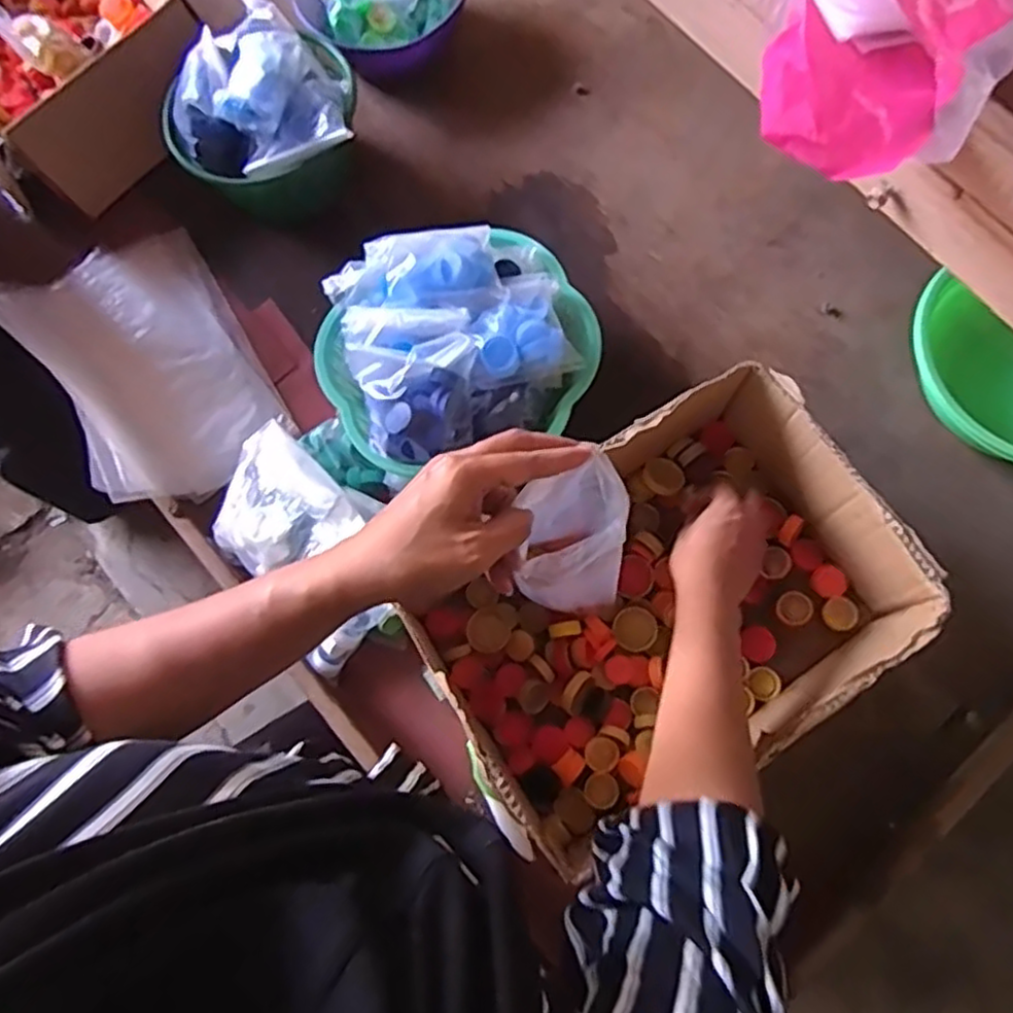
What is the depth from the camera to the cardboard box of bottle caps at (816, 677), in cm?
62.3
